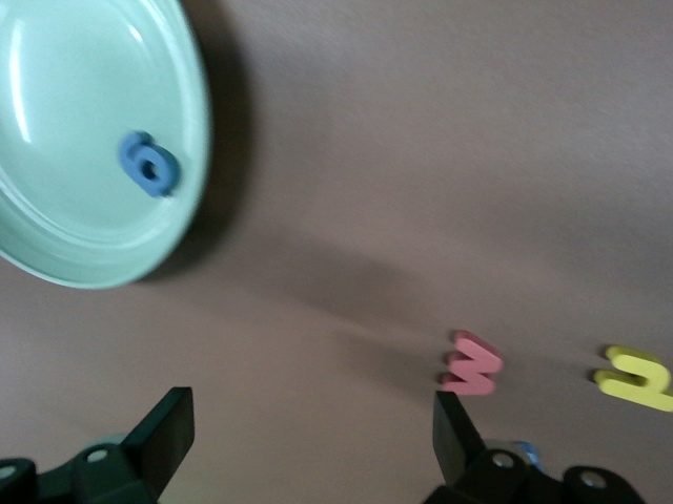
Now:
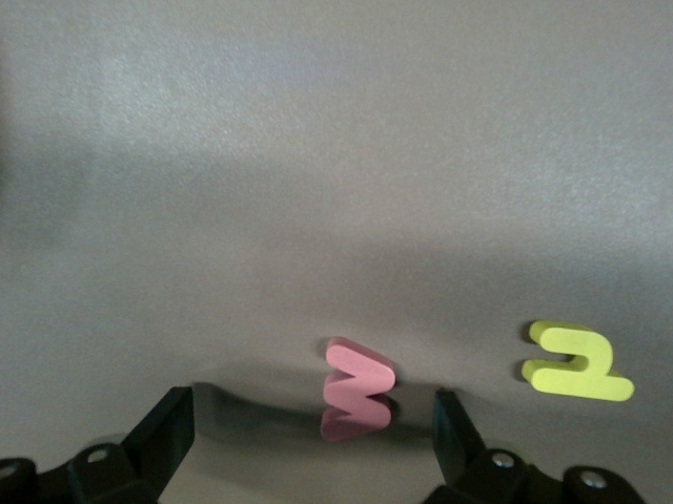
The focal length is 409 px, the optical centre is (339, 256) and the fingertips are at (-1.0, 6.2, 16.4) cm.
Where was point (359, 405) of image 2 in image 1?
[474, 377]
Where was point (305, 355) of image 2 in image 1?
[440, 338]
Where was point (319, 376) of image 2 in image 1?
[447, 352]
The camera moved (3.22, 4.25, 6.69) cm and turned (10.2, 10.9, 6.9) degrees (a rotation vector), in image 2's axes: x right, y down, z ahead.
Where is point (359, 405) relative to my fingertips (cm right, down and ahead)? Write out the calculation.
Match in image 1: (474, 377)
Lens distortion: small
Corrected for the turn = (474, 377) rotated by (-10.2, -10.9, -6.9) degrees = (416, 440)
Disparity in x = 416 - 359 = 57 px
Pixels from centre = 416 - 339 = 77 px
Depth = (focal length * move right - pixels from centre * move ahead) / disparity = (409 * 3.22 - 77 * 6.69) / 57 = (1316.98 - 515.13) / 57 = 801.85 / 57 = 14.1 cm
Right of the camera = (x - centre x) * depth / focal length = (359 - 339) * 14.1 / 409 = 0.7 cm
Down from the camera = (y - centre y) * depth / focal length = (405 - 256) * 14.1 / 409 = 5.1 cm
From the fingertips = (right, down, depth) - fingertips = (0.7, 5.1, 14.1) - (-1.0, 6.2, 16.4) = (1.7, -1.1, -2.3) cm
If I closed now, would that point be between the fingertips? maybe
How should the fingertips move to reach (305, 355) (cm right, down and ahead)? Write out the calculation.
Match in image 1: (440, 338)
Lens distortion: small
Corrected for the turn = (440, 338) rotated by (-10.2, -10.9, -6.9) degrees = (377, 405)
Disparity in x = 377 - 305 = 72 px
Pixels from centre = 377 - 339 = 38 px
Depth = (focal length * move right - pixels from centre * move ahead) / disparity = (409 * 3.22 - 38 * 6.69) / 72 = (1316.98 - 254.22) / 72 = 1062.76 / 72 = 14.8 cm
Right of the camera = (x - centre x) * depth / focal length = (305 - 339) * 14.8 / 409 = -1.2 cm
Down from the camera = (y - centre y) * depth / focal length = (355 - 256) * 14.8 / 409 = 3.6 cm
From the fingertips = (right, down, depth) - fingertips = (-1.2, 3.6, 14.8) - (-1.0, 6.2, 16.4) = (-0.2, -2.6, -1.6) cm
If I closed now, would that point be between the fingertips? no
